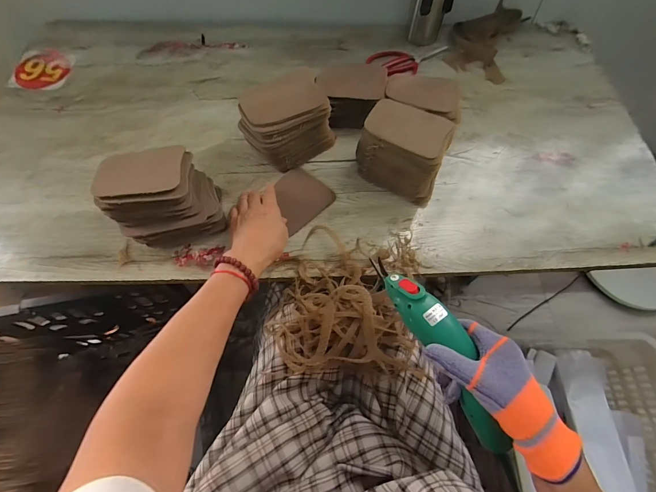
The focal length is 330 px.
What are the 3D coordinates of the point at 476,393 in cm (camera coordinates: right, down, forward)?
(14.1, 13.9, 30.3)

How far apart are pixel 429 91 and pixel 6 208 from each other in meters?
0.710

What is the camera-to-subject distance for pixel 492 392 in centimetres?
29.5

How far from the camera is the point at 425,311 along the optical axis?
0.341 meters

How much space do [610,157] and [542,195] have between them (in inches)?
7.05

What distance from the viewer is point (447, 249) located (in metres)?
0.500

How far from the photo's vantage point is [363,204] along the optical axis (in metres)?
0.534

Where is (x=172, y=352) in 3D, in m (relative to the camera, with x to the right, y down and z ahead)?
(-0.144, 0.099, 0.305)

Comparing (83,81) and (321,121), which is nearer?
(321,121)

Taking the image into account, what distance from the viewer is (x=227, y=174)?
0.557m

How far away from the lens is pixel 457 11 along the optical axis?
2.474 ft

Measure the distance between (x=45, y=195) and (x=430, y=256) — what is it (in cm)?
61.7

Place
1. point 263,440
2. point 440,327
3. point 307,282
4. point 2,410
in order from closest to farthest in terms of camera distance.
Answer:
1. point 440,327
2. point 263,440
3. point 307,282
4. point 2,410

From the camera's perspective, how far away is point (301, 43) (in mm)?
734

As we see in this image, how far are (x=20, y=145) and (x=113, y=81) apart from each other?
204 mm

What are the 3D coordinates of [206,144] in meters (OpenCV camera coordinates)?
(-0.214, -0.179, 0.582)

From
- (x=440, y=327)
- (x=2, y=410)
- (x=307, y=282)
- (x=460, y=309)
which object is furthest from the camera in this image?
(x=460, y=309)

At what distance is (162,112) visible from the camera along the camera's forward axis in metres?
0.618

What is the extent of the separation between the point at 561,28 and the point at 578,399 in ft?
2.783

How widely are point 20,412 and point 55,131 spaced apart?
521 mm

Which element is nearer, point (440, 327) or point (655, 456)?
point (440, 327)

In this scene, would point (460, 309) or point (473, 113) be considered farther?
point (460, 309)

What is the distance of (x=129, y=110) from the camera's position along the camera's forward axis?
2.022 feet
